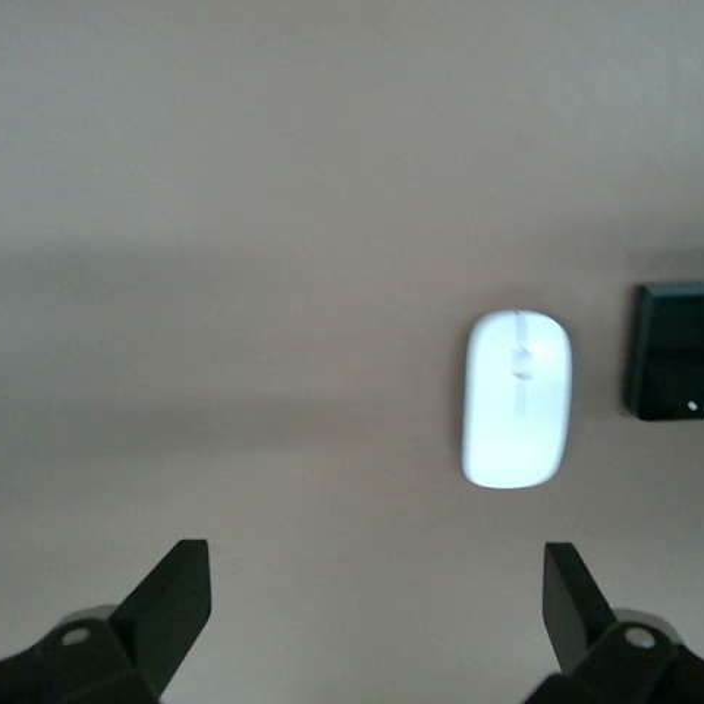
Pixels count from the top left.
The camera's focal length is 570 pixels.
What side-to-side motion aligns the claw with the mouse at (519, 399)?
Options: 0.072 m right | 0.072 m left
0.072 m right

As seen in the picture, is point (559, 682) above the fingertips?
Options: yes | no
no

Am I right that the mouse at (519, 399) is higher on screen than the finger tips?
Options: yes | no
yes

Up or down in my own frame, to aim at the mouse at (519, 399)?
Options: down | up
up

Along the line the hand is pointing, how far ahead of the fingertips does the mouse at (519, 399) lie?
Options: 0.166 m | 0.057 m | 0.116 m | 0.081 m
0.166 m

